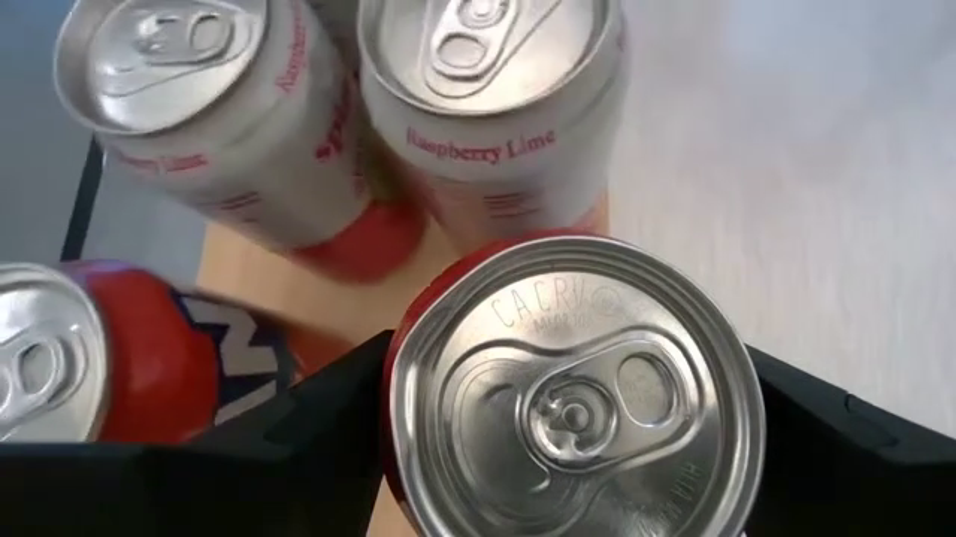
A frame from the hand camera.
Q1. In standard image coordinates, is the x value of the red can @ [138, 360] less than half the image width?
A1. yes

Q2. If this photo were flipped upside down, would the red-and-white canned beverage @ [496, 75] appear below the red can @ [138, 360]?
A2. yes

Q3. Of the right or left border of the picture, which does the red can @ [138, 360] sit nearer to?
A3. left

